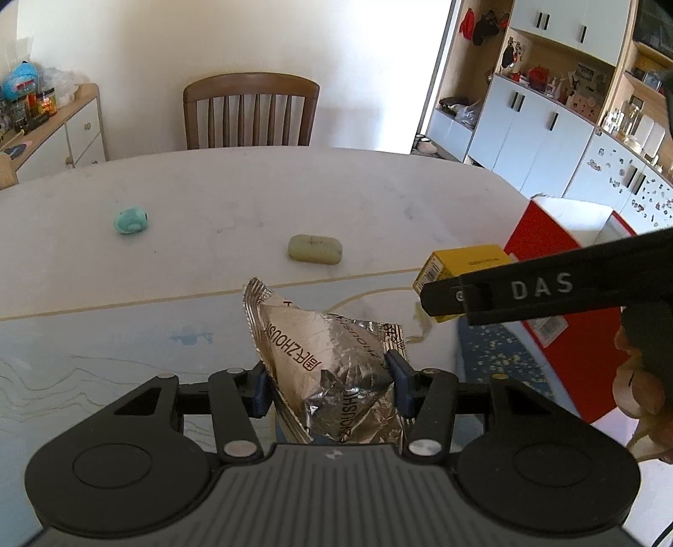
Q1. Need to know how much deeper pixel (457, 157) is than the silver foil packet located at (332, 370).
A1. About 242.6 centimeters.

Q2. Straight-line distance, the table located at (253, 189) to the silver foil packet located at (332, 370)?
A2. About 31.0 centimeters.

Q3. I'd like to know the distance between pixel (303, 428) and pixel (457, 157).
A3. About 293.3 centimeters.

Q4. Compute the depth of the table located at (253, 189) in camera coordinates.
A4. About 37.2 centimeters.

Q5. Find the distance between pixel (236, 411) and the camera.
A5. About 7.5 centimeters.

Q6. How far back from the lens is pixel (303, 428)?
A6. About 11.0 centimeters.

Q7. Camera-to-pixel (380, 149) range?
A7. About 128.5 centimeters.

